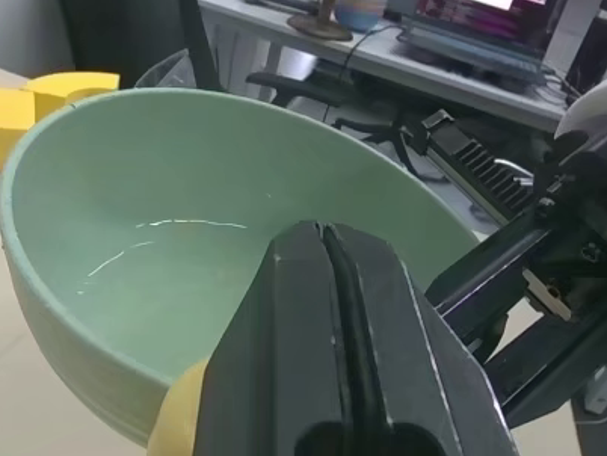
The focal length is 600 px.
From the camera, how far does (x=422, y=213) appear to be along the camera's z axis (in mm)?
223

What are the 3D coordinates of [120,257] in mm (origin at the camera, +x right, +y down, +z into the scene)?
(-63, 10, 203)

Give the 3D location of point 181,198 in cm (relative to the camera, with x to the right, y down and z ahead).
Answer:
(-4.5, -1.1, 22.0)

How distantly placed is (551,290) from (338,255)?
86 millimetres

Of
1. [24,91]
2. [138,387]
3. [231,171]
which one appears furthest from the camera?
[24,91]

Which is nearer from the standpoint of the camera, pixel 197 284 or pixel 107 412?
pixel 107 412

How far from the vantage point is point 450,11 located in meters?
1.475

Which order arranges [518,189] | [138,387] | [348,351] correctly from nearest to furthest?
[348,351] → [138,387] → [518,189]

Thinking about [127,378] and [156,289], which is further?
[156,289]

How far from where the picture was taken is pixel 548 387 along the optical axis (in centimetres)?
13.6

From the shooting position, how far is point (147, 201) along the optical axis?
0.212 m

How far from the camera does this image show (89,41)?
885 mm

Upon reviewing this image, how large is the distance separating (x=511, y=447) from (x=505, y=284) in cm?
8.0

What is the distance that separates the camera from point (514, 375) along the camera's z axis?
0.136 metres

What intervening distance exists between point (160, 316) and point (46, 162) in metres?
0.061

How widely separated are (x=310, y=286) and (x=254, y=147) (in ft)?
0.536

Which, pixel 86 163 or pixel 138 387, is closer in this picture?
pixel 138 387

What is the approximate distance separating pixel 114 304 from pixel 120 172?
4.5 centimetres

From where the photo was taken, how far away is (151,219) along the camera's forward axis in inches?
8.43

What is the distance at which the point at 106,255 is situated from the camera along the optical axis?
19.9 centimetres

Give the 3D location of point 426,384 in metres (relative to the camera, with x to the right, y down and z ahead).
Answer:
(0.013, 0.016, 0.063)

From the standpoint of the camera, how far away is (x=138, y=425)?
121 millimetres

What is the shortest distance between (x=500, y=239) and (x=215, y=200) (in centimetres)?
11.6
